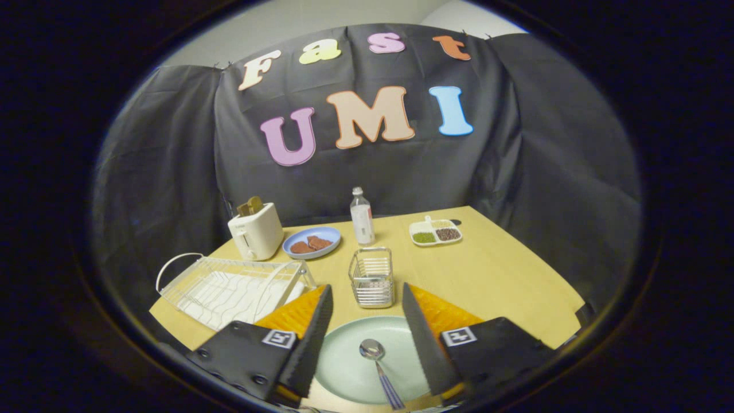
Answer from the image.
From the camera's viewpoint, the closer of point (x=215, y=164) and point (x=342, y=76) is point (x=342, y=76).
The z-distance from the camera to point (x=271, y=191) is 87.0 centimetres.
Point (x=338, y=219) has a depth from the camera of 92.0 centimetres.
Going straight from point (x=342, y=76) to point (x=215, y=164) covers 90.1 centimetres.
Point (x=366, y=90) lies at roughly 69.0 centimetres from the camera.
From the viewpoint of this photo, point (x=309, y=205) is 89.5 centimetres away.
